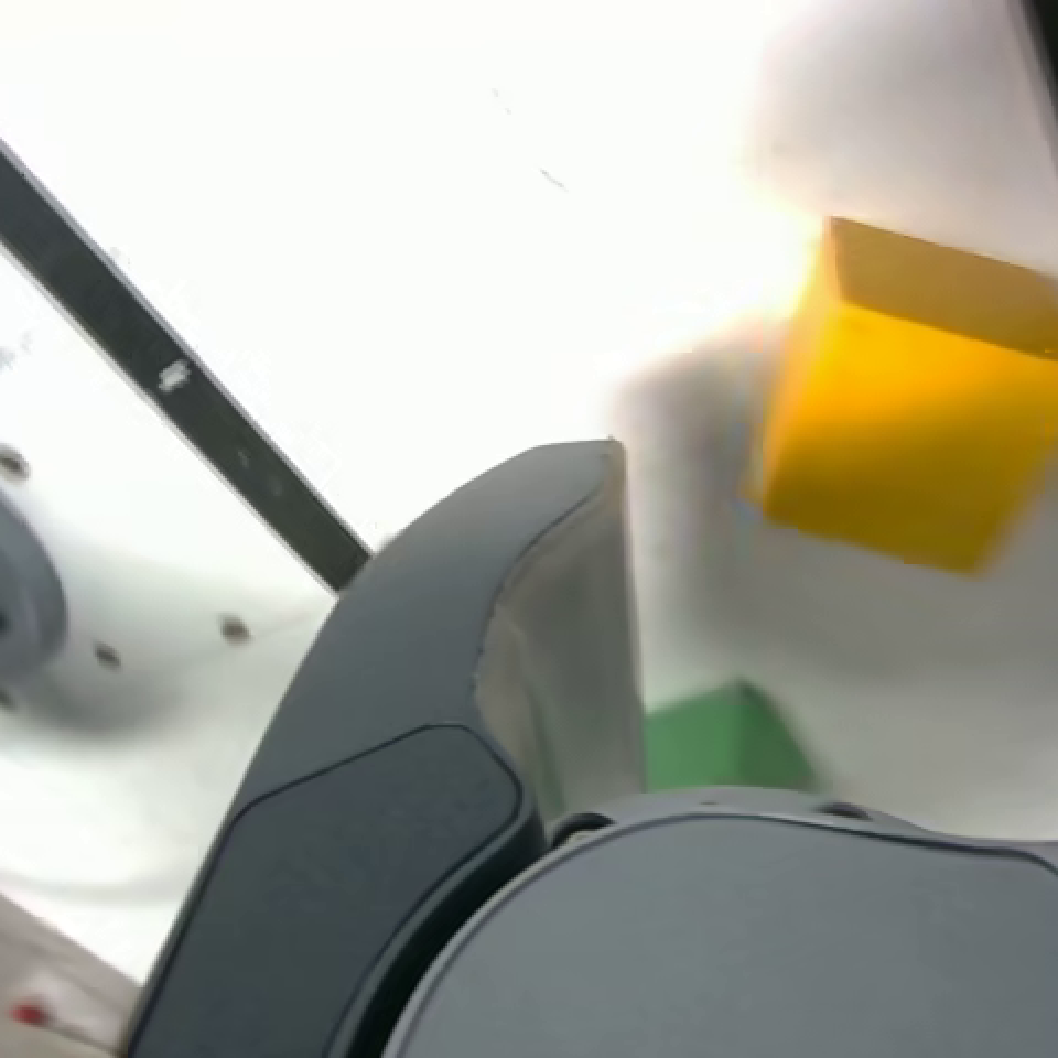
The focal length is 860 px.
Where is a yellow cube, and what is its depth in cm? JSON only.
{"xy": [918, 408], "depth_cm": 12.8}
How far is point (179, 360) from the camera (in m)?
0.193
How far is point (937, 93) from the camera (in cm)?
13.8
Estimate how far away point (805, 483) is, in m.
0.139
